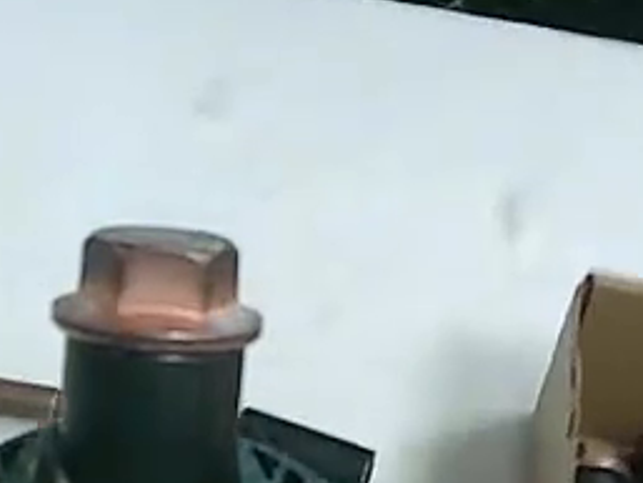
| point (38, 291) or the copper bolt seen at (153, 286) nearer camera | the copper bolt seen at (153, 286) |
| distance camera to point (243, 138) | 39.0 cm |
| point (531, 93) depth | 42.5 cm |
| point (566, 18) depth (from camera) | 67.2 cm |
